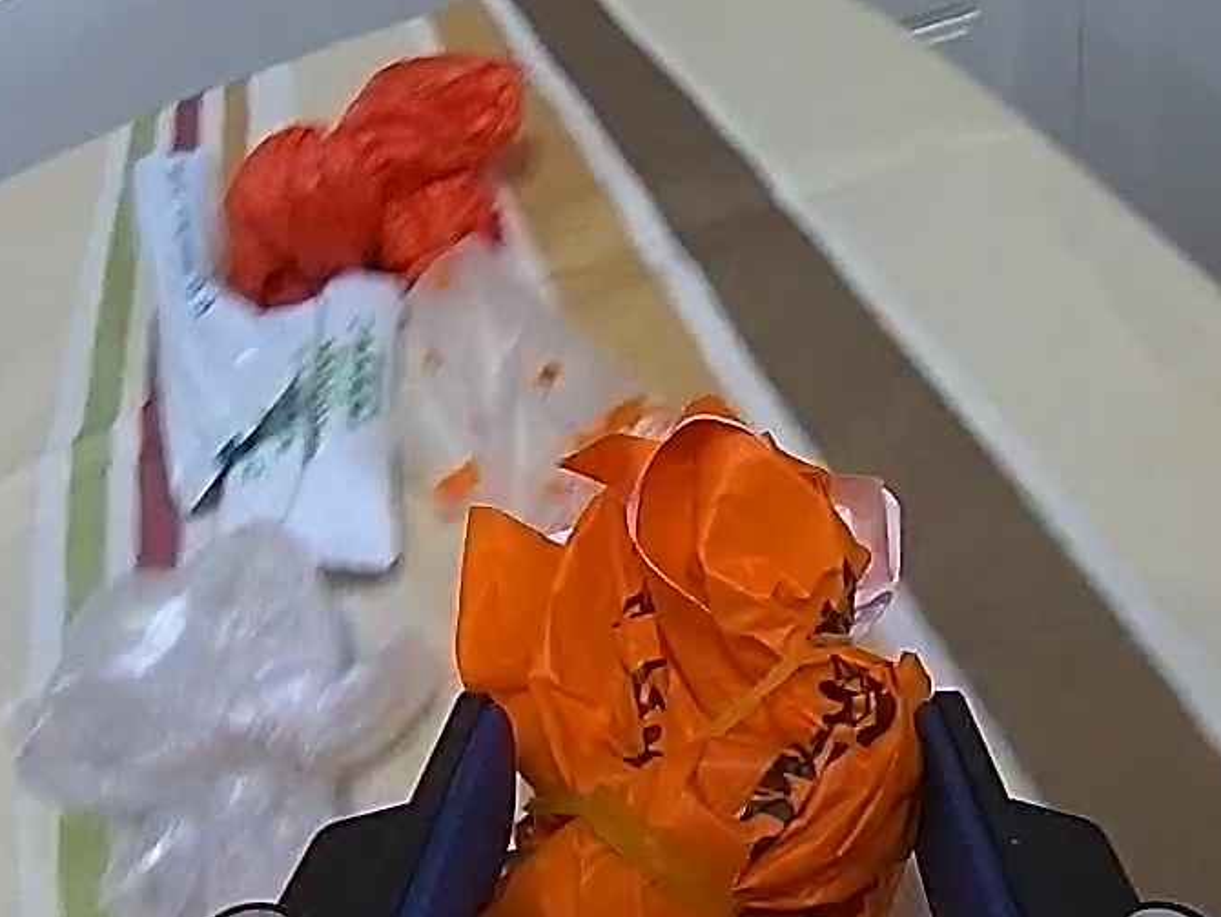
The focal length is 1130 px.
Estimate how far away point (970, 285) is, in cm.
24.6
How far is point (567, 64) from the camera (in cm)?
36.1
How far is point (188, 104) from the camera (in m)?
0.406
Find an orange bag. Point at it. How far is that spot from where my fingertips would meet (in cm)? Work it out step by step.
Where the fingertips would meet: at (714, 740), depth ≈ 13.1 cm
Orange bag: at (715, 762), depth ≈ 10.0 cm
Forward = object depth - fingertip depth = 10.0 - 13.1 = -3.1 cm
Right of the fingertips ≈ 0.0 cm
Down from the fingertips ≈ -0.6 cm
Distance = √(forward² + right² + down²) = √((-3.1)² + 0.0² + (-0.6)²) = 3.2 cm
